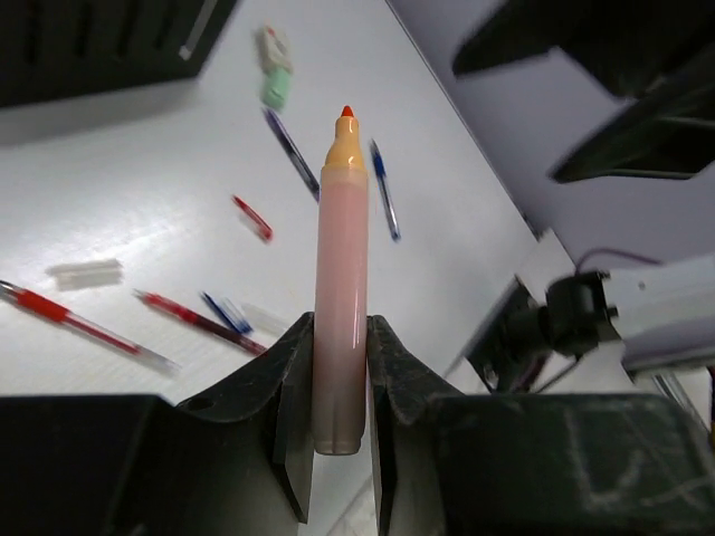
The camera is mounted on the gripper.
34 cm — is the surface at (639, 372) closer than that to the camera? Nope.
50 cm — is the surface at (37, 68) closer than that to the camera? Yep.
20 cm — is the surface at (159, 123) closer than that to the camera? Nope.
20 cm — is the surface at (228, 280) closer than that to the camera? Nope.
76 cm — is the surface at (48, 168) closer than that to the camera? Yep.
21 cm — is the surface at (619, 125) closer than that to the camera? Yep.
